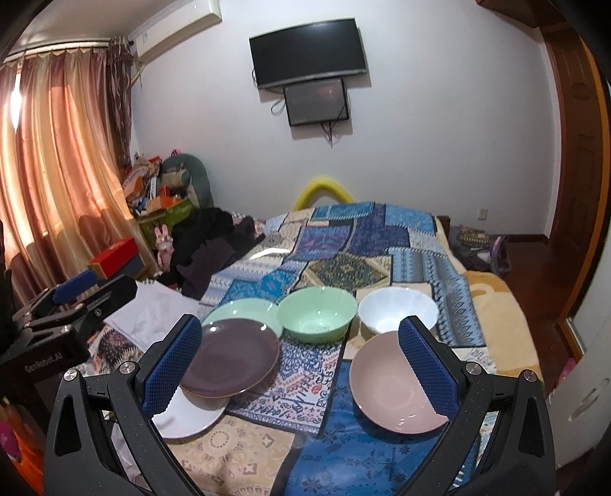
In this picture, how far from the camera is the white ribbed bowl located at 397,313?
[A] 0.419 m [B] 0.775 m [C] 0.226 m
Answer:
[A] 0.419 m
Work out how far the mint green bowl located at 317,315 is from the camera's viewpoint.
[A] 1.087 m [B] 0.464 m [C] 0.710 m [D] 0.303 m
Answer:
[B] 0.464 m
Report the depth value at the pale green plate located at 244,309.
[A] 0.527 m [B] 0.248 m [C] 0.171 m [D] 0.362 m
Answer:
[A] 0.527 m
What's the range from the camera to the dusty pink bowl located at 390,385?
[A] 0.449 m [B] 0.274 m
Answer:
[B] 0.274 m
